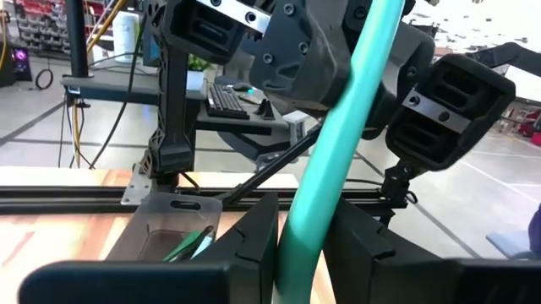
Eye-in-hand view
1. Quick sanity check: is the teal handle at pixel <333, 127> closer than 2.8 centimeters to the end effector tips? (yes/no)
no
